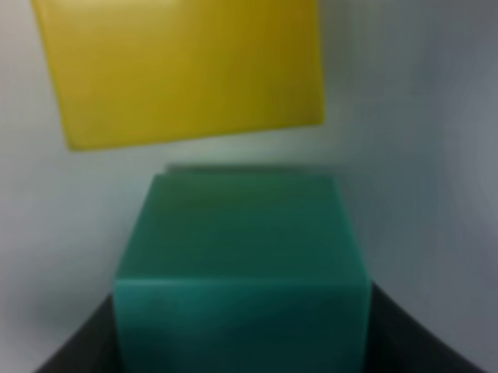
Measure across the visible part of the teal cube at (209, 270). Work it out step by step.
True size ≈ 4.1 cm
Endpoints: (117, 270), (365, 270)
Apparent size = 365 − 117 = 248 px
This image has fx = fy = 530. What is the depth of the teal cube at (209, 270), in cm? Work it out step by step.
Depth = focal length × true size / apparent size = 530 × 4.1 / 248 = 8.8 cm
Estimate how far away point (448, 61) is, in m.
0.116
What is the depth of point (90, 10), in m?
0.082
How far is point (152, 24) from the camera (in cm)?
8.3
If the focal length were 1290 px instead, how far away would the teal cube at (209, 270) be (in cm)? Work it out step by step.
Depth = focal length × true size / apparent size = 1290 × 4.1 / 248 = 21.3 cm
